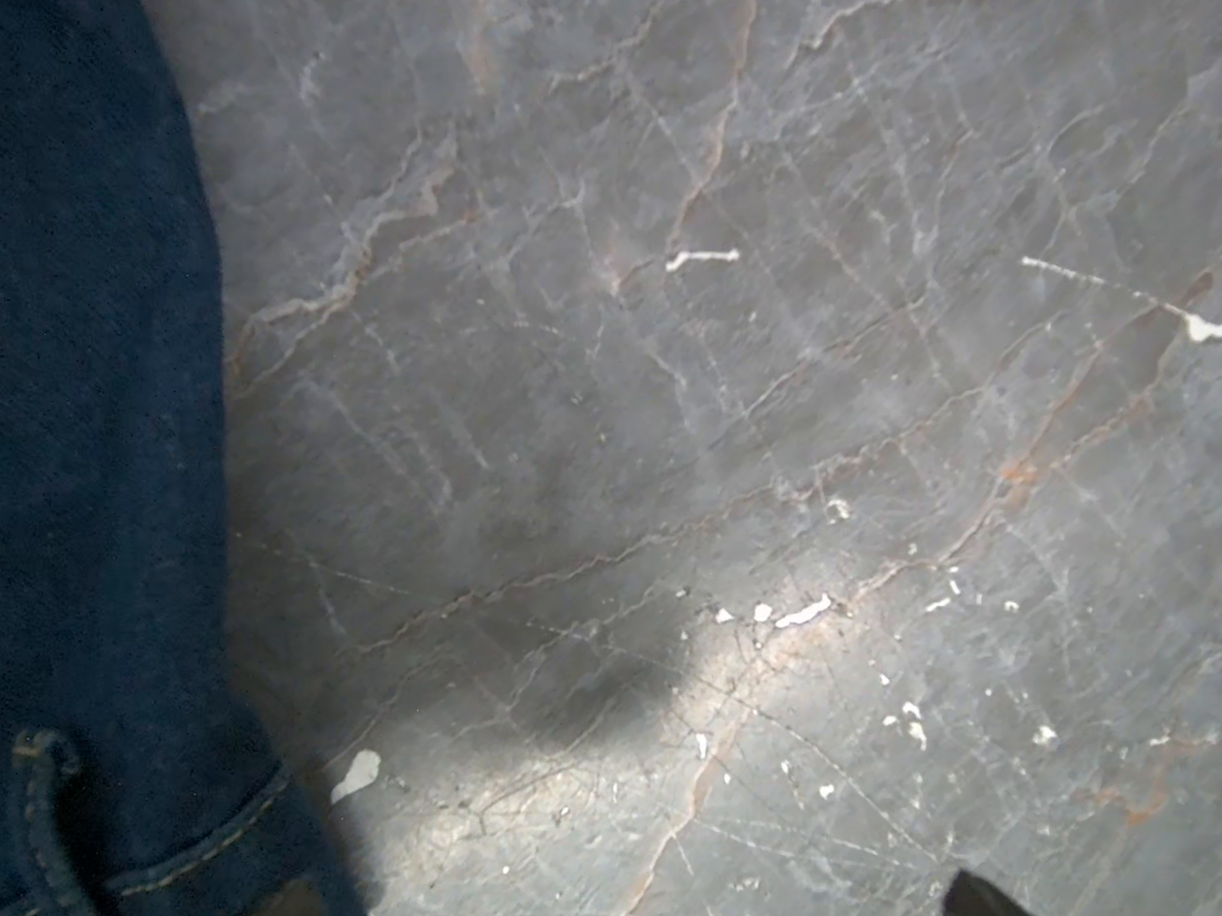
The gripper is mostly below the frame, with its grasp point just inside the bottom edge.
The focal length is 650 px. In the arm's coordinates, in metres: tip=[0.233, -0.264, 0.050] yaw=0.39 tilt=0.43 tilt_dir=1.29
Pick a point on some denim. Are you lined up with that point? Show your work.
Denim: pixel (1, 802)
Where the gripper would land: (573, 769)
Offset right in the picture: about -0.093 m
Offset up in the picture: about 0.010 m, ignoring height (the point only appears below the landing spot because of the viewpoint)
Picture right, in the arm's axes = (cos(yaw), sin(yaw)) = (cos(0.39), sin(0.39)) = (0.925, 0.380)
Picture up, in the arm's axes = (-sin(yaw), cos(yaw)) = (-0.380, 0.925)
Move = offset right * picture right + offset up * picture up = -0.093 * (0.925, 0.380) + 0.010 * (-0.380, 0.925) = (-0.090, -0.026) m
New position = tip + move = (0.233, -0.264) + (-0.090, -0.026) = (0.143, -0.290) m
Length of the move = sqrt((-0.090)^2 + (-0.026)^2) = 0.094 m
Lined up (within 0.02 m)? 0.094 >= 0.02, so no
